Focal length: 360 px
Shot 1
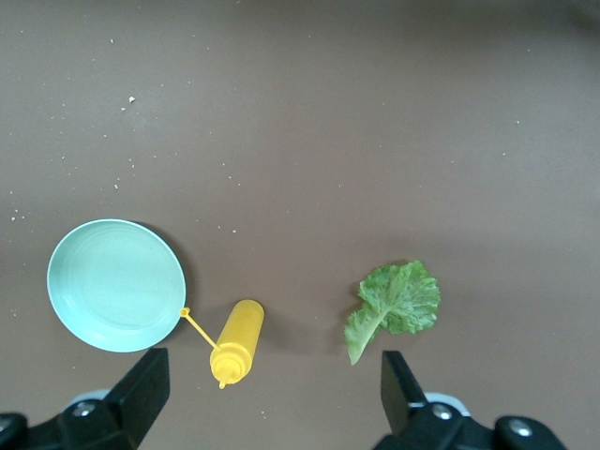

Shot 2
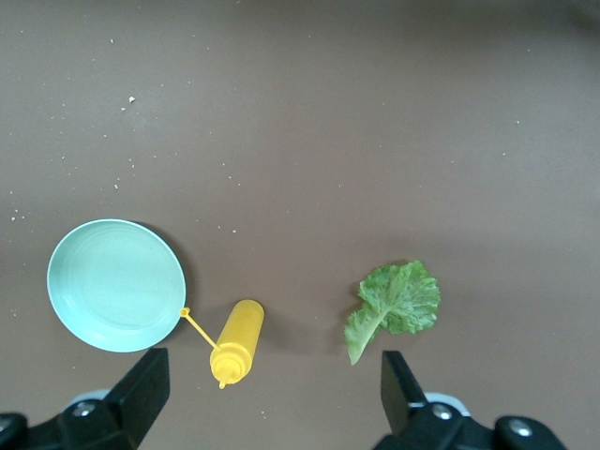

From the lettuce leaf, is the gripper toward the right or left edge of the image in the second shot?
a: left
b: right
a

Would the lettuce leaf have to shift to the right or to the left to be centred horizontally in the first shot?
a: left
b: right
a

